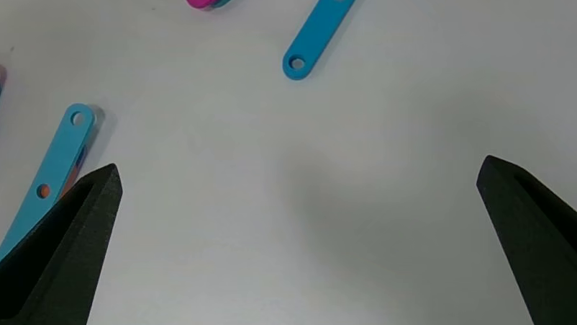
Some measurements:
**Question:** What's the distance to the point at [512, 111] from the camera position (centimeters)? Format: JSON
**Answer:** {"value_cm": 27.4}

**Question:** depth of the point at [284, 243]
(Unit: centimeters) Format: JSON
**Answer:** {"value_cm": 27.0}

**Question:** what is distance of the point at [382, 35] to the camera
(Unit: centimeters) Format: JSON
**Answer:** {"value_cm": 29.2}

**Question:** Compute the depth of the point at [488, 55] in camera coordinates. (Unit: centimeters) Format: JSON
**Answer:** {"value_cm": 28.3}

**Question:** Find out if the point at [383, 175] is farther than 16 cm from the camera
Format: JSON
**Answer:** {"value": true}

